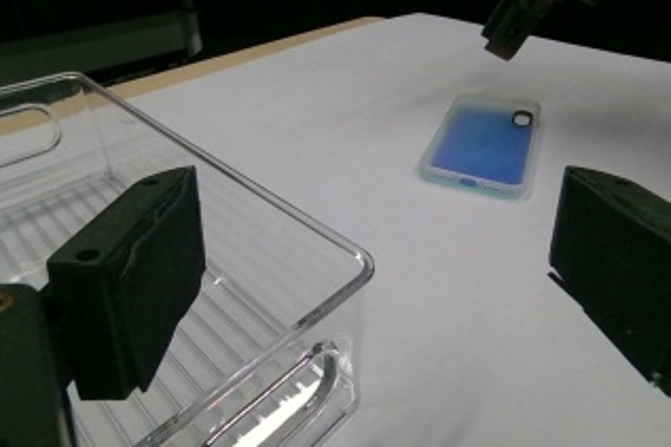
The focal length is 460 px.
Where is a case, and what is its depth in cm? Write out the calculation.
Location: (485, 147)
Endpoints: (436, 130), (533, 154)
Size in pixels = √((533 − 436)² + (154 − 130)²) = 100 px
Real size ≈ 7.7 cm
Distance from the camera = focal length × real size ÷ size in pixels = 460 × 7.7 ÷ 100 = 35.4 cm
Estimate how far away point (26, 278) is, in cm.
24.2
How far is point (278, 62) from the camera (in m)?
0.526
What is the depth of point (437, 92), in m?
0.454
